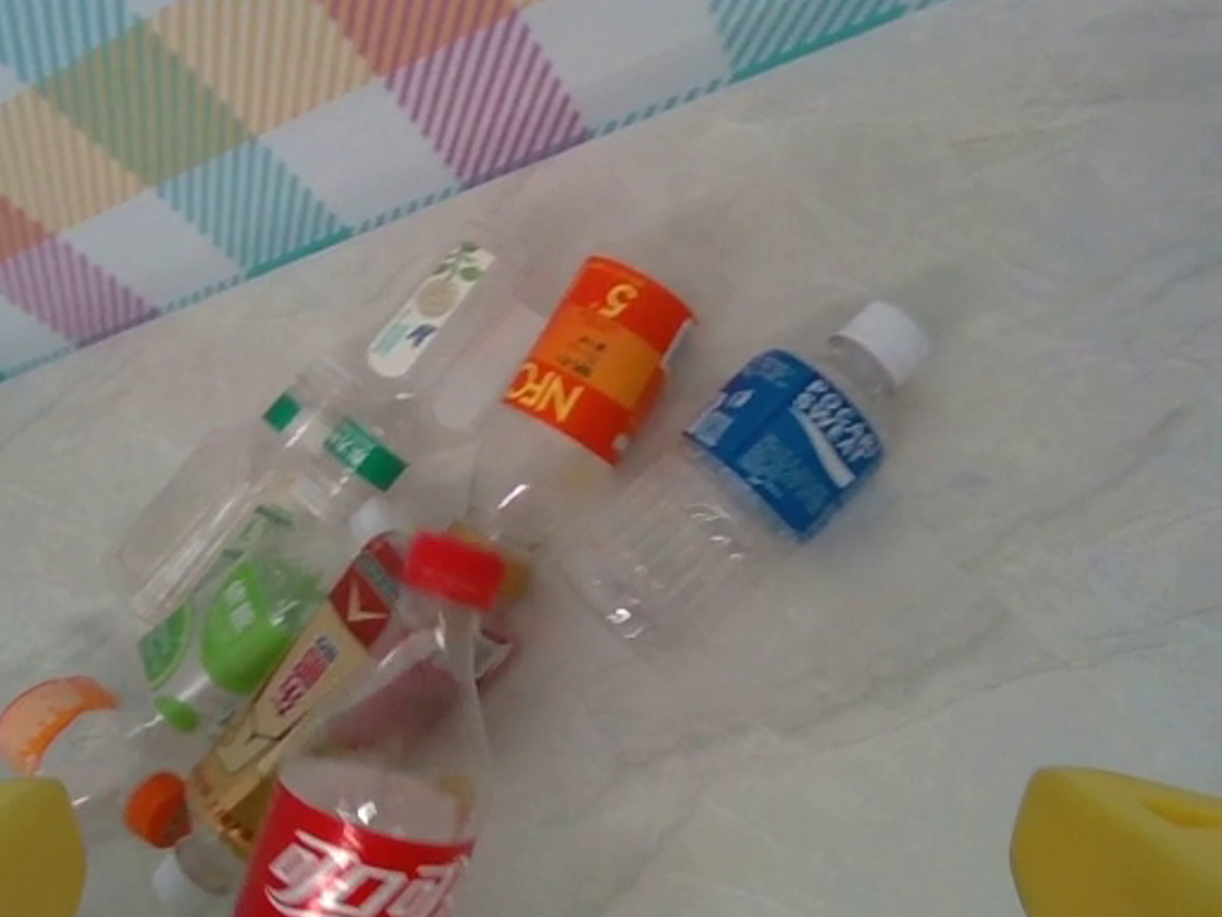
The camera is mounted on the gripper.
1. In a horizontally flipped copy of this photo, which side would the bottle at pixel (786, 442) be on compared with the red cap at pixel (452, 567), left or right?
left
2. To move the view from the bottle at pixel (786, 442) over to the red cap at pixel (452, 567), should the frame pan right or left?
left
3. If you could just squeeze the bottle at pixel (786, 442) through an opening, would the red cap at pixel (452, 567) make it through that same opening?
yes
